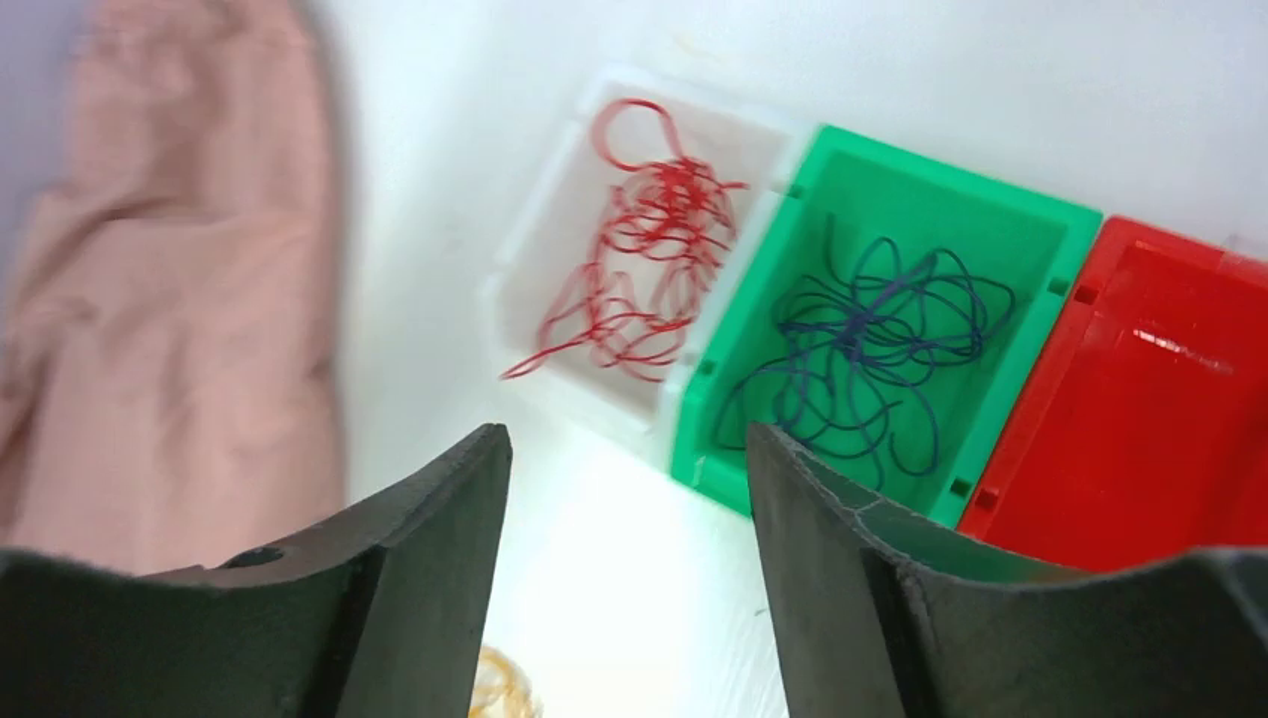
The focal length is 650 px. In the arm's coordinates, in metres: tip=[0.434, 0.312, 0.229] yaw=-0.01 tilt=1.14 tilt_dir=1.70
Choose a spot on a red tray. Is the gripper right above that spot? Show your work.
Red tray: pixel (1125, 479)
Where the gripper would land: (729, 474)
Offset right in the picture ≈ 0.179 m
Offset up in the picture ≈ -0.003 m
Picture right, in the arm's axes = (cos(yaw), sin(yaw)) = (cos(-0.01), sin(-0.01)) = (1.000, -0.010)
Picture up, in the arm's axes = (-sin(yaw), cos(yaw)) = (0.010, 1.000)
Move = offset right × picture right + offset up × picture up = 0.179 × (1.000, -0.010) + (-0.003) × (0.010, 1.000) = (0.179, -0.005) m
Goal = tip + move = (0.434, 0.312) + (0.179, -0.005) = (0.613, 0.307) m
Length of the move = √(0.179² + (-0.005)²) = 0.179 m
Lined up (within 0.02 m)? 0.179 ≥ 0.02, so no
